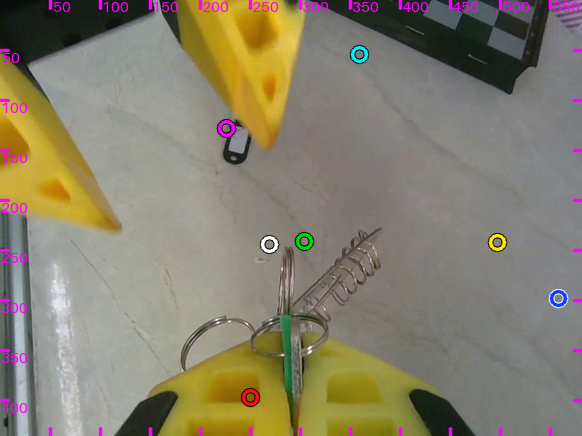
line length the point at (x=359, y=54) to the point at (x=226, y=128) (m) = 0.196
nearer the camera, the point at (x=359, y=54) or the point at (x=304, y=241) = point at (x=304, y=241)
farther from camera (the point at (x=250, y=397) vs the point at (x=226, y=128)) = point at (x=226, y=128)
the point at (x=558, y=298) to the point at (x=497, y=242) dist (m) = 0.068
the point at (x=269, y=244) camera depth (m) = 0.293
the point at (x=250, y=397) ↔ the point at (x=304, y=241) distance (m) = 0.230
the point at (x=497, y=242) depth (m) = 0.329
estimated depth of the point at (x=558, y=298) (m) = 0.312
